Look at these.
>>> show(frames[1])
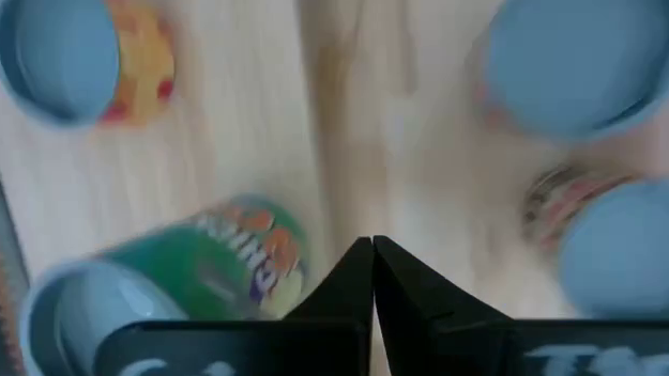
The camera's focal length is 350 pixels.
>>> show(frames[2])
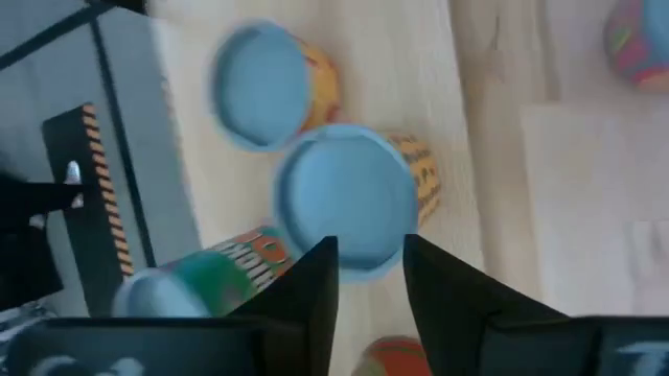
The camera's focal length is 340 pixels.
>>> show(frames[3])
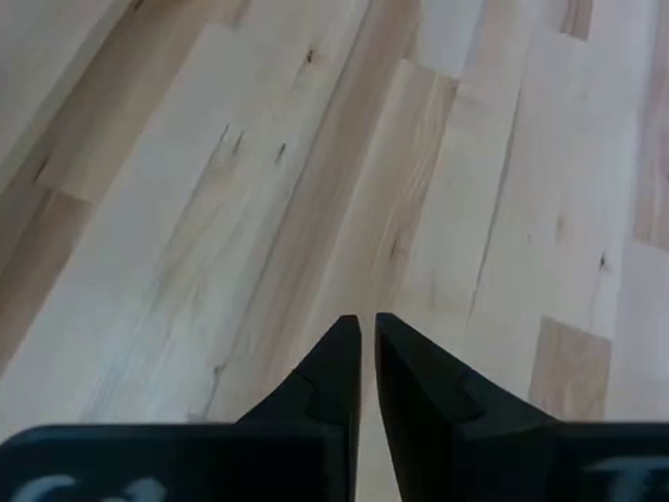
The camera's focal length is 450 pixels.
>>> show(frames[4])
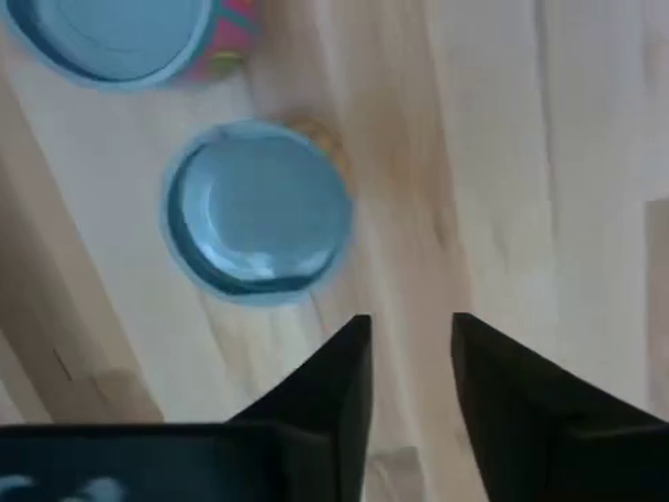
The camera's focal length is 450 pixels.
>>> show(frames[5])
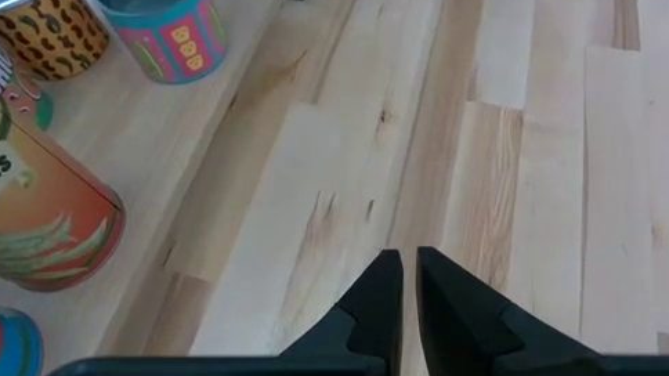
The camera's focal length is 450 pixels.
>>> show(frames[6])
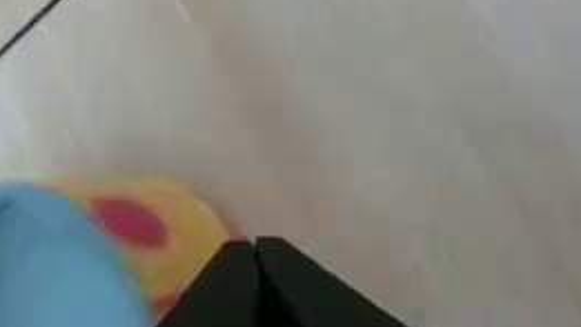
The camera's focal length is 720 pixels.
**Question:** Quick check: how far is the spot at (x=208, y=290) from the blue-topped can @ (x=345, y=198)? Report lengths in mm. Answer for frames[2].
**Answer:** The distance separating the spot at (x=208, y=290) and the blue-topped can @ (x=345, y=198) is roughly 76 millimeters.

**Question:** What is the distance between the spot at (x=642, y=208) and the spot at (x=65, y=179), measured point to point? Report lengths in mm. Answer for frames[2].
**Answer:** Straight-line distance, the spot at (x=642, y=208) to the spot at (x=65, y=179): 2307 millimeters.

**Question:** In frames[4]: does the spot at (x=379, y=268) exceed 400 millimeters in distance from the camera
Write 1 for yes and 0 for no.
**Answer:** 0

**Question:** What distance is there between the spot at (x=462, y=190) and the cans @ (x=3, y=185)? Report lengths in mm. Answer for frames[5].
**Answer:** A straight line from the spot at (x=462, y=190) to the cans @ (x=3, y=185) would be 247 millimeters long.

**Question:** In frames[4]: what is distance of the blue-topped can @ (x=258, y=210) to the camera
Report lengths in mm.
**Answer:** Seen from the camera, the blue-topped can @ (x=258, y=210) lies at a depth of 160 millimeters.

